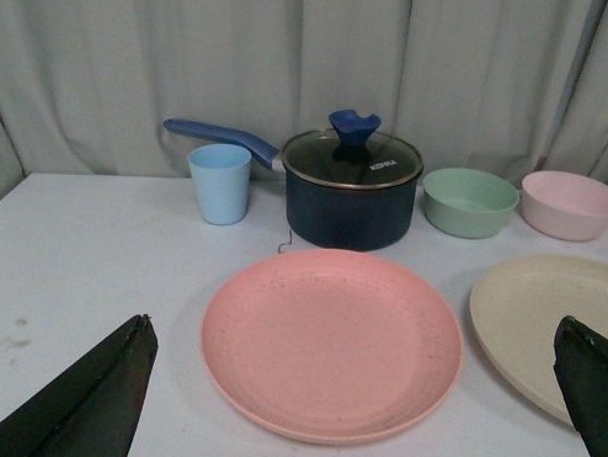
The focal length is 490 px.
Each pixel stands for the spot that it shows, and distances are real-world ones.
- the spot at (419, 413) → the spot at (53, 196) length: 558 mm
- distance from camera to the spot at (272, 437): 373 mm
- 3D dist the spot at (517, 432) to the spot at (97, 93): 605 mm
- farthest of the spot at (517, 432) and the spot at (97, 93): the spot at (97, 93)
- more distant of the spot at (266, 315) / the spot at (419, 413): the spot at (266, 315)
